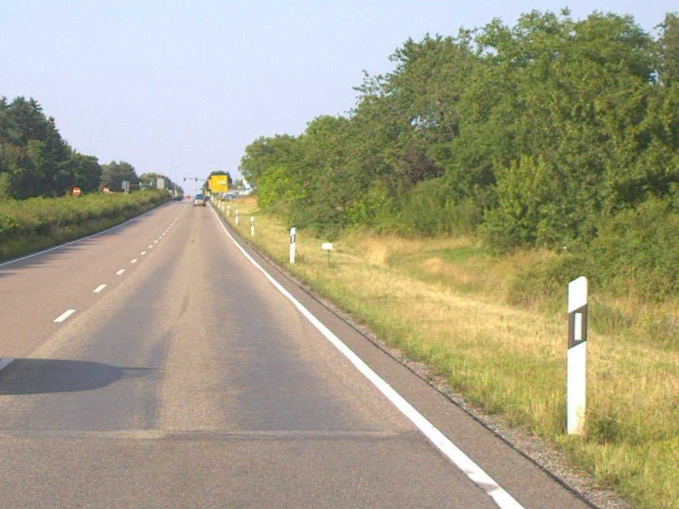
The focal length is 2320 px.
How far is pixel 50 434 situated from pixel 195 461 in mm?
2079

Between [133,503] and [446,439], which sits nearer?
[133,503]

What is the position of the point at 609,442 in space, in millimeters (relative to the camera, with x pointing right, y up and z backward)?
(1833, -1267, -15888)

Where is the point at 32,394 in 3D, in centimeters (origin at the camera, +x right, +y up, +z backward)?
(-259, -117, -1953)

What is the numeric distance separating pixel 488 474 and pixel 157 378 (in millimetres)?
8149

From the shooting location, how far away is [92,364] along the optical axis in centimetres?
2357

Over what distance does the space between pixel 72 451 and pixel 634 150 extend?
149 ft

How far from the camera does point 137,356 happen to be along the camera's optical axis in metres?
24.9

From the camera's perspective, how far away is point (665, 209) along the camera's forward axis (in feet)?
185

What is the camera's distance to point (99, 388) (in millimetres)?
20370

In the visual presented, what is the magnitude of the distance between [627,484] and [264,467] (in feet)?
7.24

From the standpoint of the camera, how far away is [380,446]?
50.0ft

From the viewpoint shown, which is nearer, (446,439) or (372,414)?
(446,439)

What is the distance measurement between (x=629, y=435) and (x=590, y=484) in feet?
7.12

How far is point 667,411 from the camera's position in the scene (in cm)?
1847

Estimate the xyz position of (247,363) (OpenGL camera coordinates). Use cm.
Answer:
(-94, -111, -2377)

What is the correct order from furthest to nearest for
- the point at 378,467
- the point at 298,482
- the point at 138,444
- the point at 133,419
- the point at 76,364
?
1. the point at 76,364
2. the point at 133,419
3. the point at 138,444
4. the point at 378,467
5. the point at 298,482

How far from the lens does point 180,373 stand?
72.6 ft

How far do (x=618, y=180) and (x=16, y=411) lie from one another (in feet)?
142

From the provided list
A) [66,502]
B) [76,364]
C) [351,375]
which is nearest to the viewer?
[66,502]

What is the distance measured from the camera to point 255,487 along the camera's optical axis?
42.3 ft

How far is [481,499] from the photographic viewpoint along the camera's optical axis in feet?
40.5

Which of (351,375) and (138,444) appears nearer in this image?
(138,444)
